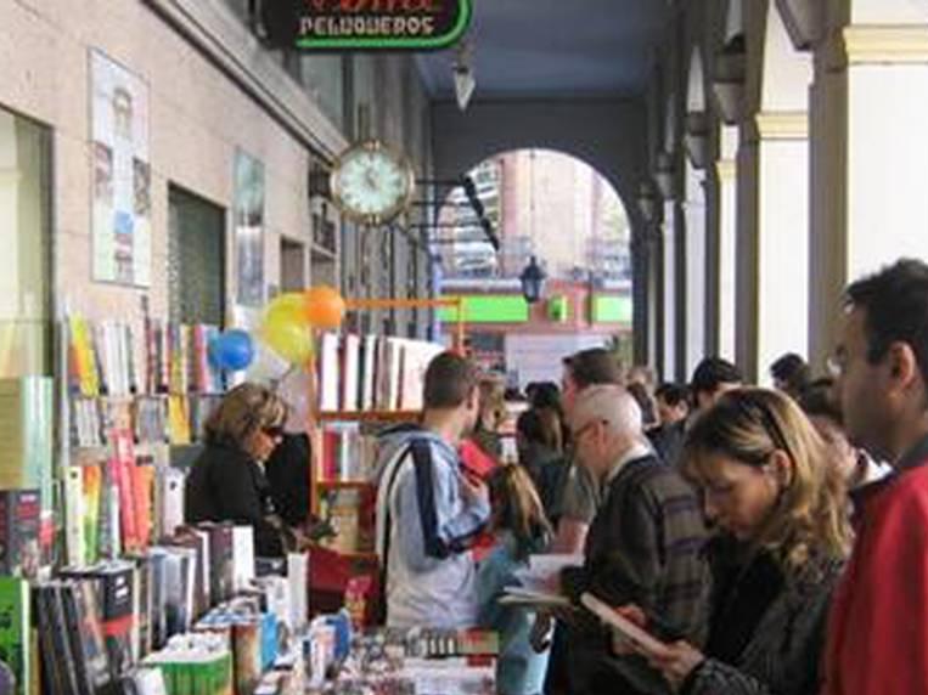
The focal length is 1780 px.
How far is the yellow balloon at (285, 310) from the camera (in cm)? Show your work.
Edge pixels: (262, 318), (308, 318)
True size ~ 23.9 cm
Apparent size = 308 - 262 = 46 px
Distance from the camera = focal length * true size / apparent size = 1780 * 23.9 / 46 = 924.8 cm
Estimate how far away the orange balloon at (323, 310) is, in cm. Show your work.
Edge pixels: (325, 285), (325, 330)
True size ~ 24.2 cm
Apparent size = 330 - 285 = 45 px
Distance from the camera = focal length * true size / apparent size = 1780 * 24.2 / 45 = 957.2 cm
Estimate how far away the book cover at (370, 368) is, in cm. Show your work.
Edge pixels: (371, 335), (366, 411)
True size ~ 36.4 cm
Apparent size = sqrt((371 - 366)**2 + (411 - 335)**2) = 76 px
Distance from the camera = focal length * true size / apparent size = 1780 * 36.4 / 76 = 852.5 cm
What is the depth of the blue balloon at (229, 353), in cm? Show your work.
Edge pixels: (209, 350), (255, 350)
True size ~ 22.1 cm
Apparent size = 255 - 209 = 46 px
Distance from the camera = focal length * true size / apparent size = 1780 * 22.1 / 46 = 855.2 cm
